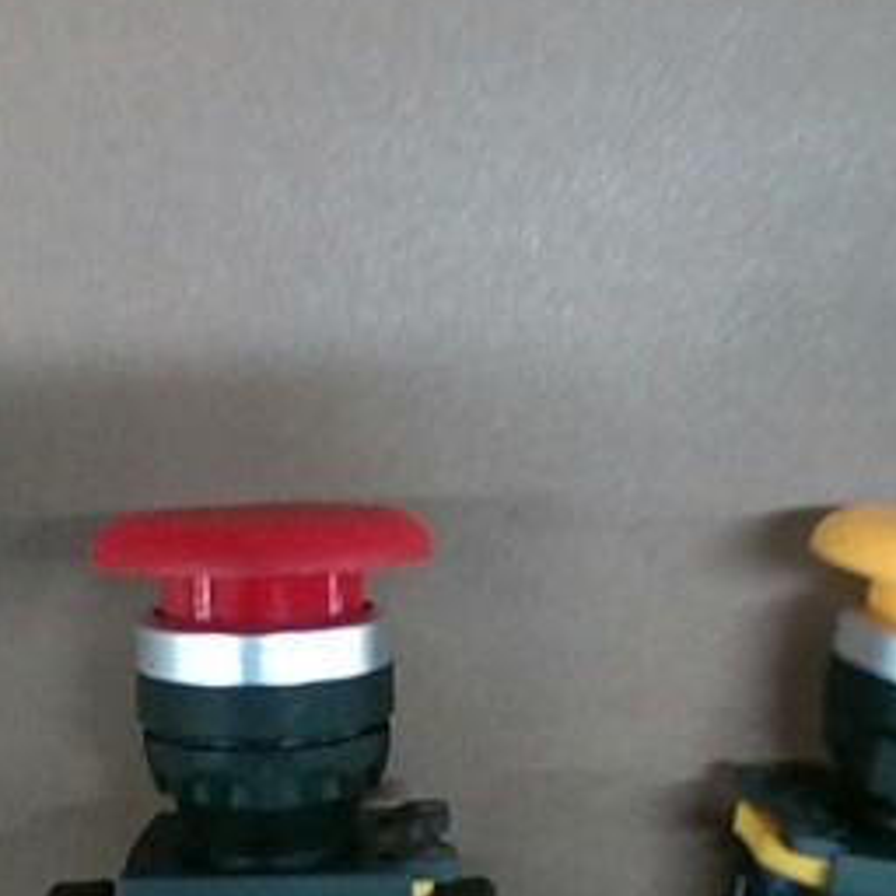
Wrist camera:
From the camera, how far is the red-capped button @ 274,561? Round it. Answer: The camera depth at the red-capped button @ 274,561 is 15 centimetres.
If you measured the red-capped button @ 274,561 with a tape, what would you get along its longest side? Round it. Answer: At full length, the red-capped button @ 274,561 measures close to 3 centimetres.
